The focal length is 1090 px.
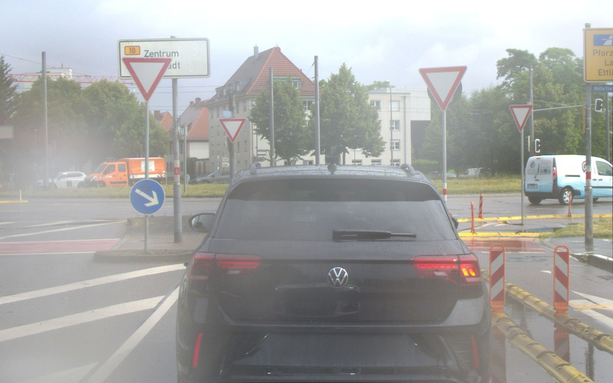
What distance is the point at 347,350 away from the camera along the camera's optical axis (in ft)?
18.3

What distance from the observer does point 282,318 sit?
5.70 m

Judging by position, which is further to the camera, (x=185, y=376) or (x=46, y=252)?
(x=46, y=252)

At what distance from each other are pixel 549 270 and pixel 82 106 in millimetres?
9337

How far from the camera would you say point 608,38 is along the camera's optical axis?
2223 cm

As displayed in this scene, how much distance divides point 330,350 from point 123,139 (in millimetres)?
12871

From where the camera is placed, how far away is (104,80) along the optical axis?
72.8ft

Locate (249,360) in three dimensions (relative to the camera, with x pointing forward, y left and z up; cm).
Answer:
(568, 29, -89)

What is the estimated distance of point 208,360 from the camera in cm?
566

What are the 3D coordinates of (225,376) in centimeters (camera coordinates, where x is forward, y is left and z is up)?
(567, 41, -97)

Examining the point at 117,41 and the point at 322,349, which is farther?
the point at 117,41

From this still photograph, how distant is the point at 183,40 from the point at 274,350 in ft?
56.4

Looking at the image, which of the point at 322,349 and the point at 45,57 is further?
the point at 45,57

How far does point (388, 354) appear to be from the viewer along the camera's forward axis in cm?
559

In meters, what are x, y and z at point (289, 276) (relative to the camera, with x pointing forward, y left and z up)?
(5.63, 0.08, -0.46)

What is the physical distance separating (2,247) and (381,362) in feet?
62.1

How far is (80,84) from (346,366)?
17140 millimetres

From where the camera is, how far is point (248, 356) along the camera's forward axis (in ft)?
18.6

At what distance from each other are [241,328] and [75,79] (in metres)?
16.9

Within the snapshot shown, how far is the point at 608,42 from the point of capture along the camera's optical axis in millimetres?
22196

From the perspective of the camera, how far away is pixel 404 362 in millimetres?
5602
